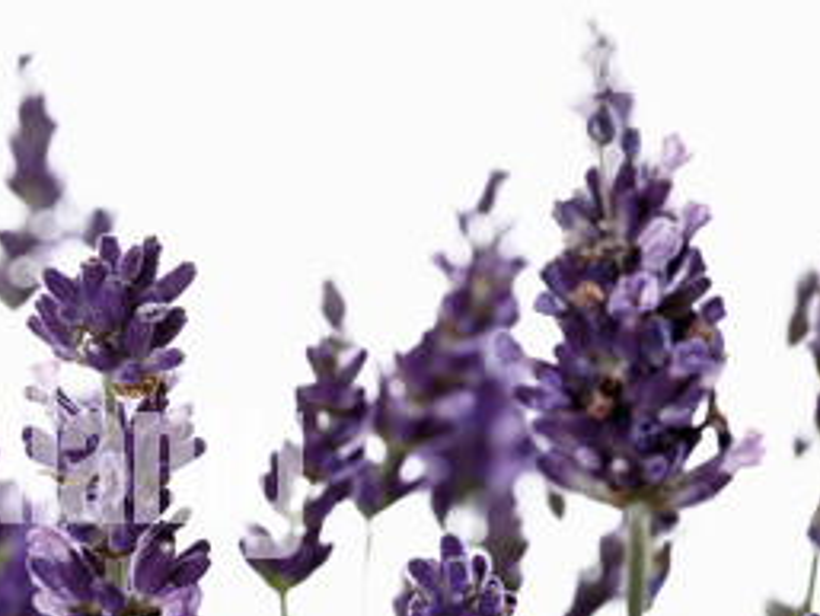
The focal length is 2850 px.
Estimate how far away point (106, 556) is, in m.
0.335
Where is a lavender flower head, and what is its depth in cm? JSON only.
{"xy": [630, 330], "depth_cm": 33.4}
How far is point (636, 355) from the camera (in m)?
0.334
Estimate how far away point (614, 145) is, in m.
0.348
